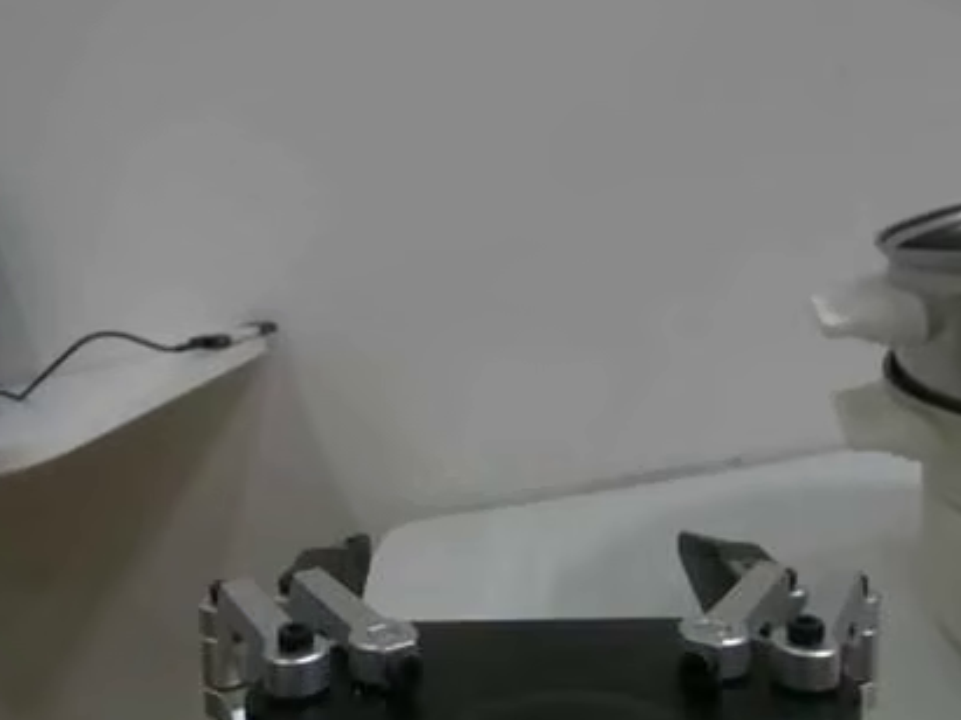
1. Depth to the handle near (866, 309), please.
37.1 centimetres
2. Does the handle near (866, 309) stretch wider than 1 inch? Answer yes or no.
yes
